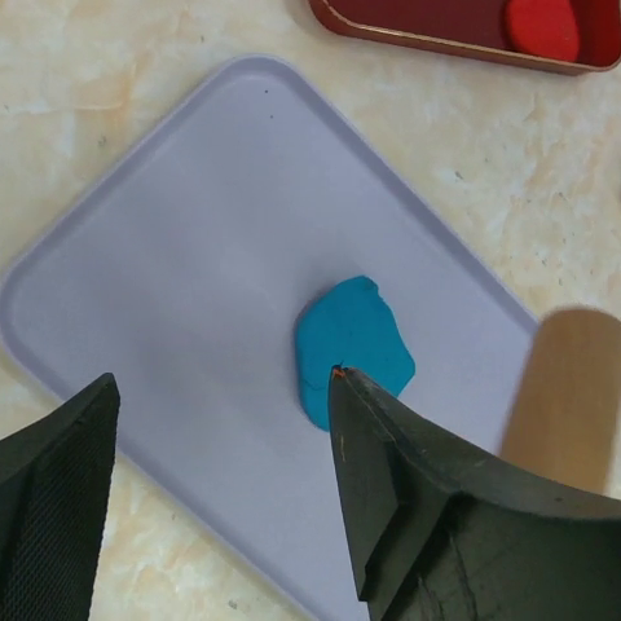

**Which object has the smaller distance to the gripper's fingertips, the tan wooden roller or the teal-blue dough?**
the tan wooden roller

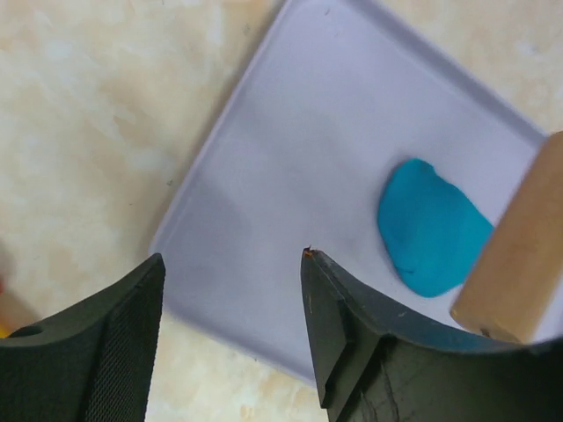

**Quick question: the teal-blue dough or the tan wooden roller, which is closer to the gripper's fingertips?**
the tan wooden roller

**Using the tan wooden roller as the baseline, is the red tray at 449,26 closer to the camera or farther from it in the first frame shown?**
farther

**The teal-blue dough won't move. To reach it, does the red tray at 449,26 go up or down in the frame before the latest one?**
down

